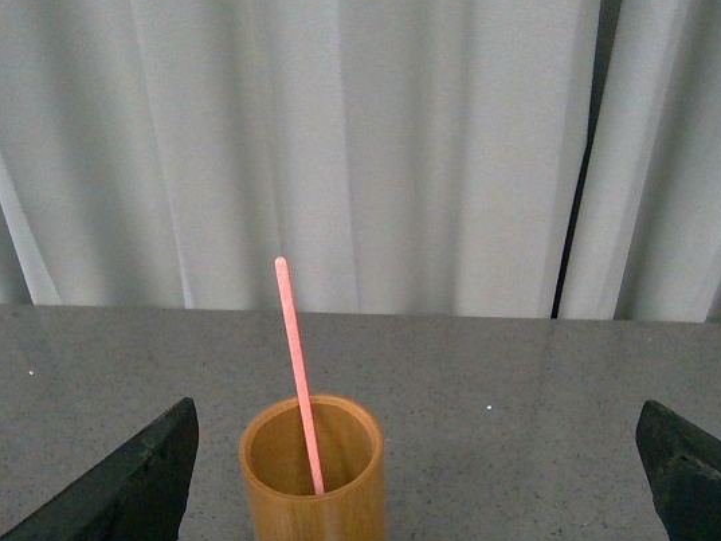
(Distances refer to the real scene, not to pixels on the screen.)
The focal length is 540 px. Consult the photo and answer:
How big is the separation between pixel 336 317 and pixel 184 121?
27.5 centimetres

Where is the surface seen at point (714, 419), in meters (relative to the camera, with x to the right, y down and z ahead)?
(0.332, 0.139, 0.488)

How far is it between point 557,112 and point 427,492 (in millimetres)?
374

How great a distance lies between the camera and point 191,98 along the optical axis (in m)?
0.54

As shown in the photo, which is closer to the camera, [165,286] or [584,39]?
[584,39]

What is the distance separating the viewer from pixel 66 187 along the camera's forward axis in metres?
0.61

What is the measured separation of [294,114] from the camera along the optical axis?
0.55 metres

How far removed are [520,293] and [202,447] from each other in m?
0.39

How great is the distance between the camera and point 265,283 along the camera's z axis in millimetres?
677

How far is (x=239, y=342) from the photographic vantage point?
23.78 inches

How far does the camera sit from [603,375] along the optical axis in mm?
546

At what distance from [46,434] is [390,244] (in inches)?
15.57

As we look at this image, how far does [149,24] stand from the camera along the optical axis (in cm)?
50.3

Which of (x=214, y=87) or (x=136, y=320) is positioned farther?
(x=136, y=320)

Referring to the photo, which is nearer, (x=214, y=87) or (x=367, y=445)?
(x=367, y=445)

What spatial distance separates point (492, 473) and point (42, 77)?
1.902 ft

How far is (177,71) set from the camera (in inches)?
20.75

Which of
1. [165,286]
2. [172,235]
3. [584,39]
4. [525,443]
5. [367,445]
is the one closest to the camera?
[367,445]

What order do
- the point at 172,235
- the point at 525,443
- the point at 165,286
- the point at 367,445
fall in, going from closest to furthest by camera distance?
the point at 367,445 < the point at 525,443 < the point at 172,235 < the point at 165,286

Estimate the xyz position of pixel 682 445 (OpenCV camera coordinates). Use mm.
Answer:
(52, 28, 85)

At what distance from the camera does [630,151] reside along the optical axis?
54.1 cm

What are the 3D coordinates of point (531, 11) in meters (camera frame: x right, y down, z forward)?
(0.153, -0.233, 0.486)

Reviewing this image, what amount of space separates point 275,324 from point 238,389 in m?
0.12
